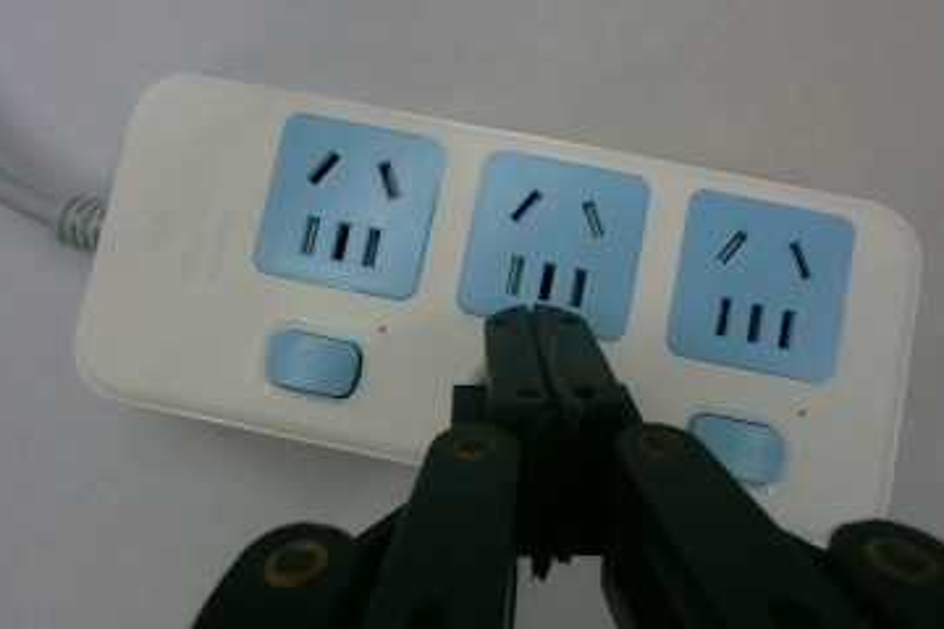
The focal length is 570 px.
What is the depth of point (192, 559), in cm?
13.9
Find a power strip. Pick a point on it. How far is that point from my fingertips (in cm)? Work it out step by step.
Where the fingertips would meet: at (533, 352), depth ≈ 11.4 cm
Power strip: at (192, 237), depth ≈ 11.9 cm
Forward = object depth - fingertip depth = 11.9 - 11.4 = 0.5 cm
Right of the fingertips ≈ -7.1 cm
Down from the fingertips ≈ -2.4 cm
Distance = √(forward² + right² + down²) = √(0.5² + (-7.1)² + (-2.4)²) = 7.5 cm
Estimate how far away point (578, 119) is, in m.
0.15
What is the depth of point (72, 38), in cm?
15.2
